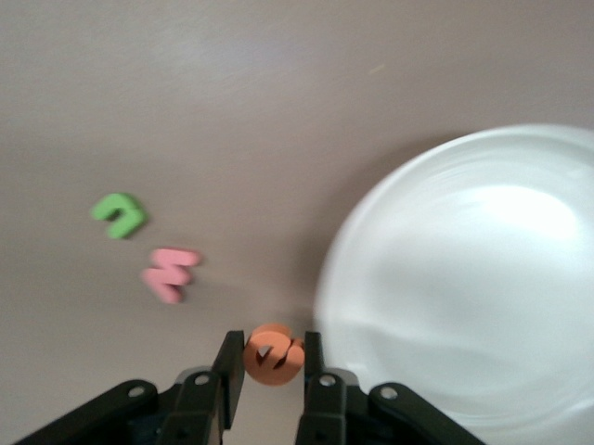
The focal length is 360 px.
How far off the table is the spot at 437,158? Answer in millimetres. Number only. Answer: 20
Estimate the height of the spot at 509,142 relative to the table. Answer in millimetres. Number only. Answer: 17
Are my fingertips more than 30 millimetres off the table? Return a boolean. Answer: true
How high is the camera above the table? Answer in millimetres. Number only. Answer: 210
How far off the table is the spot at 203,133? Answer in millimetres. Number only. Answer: 0
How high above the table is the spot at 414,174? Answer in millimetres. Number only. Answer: 21
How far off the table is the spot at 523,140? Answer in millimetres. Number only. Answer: 17
